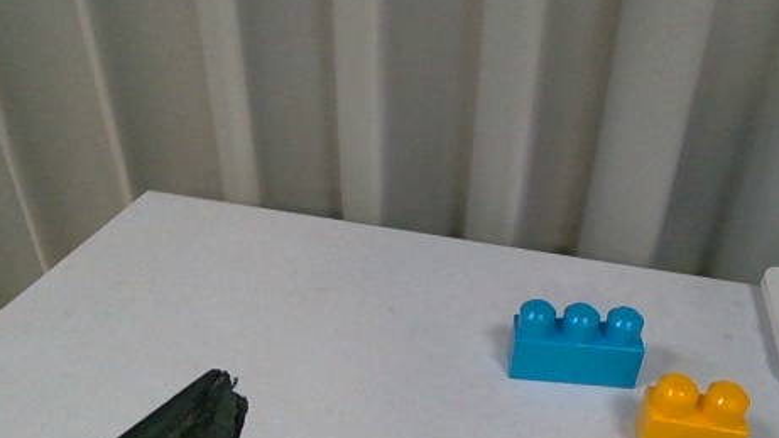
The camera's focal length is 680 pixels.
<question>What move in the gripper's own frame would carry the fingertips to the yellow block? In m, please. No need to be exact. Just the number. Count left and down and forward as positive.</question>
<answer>[-0.14, 0.23, 0.24]</answer>
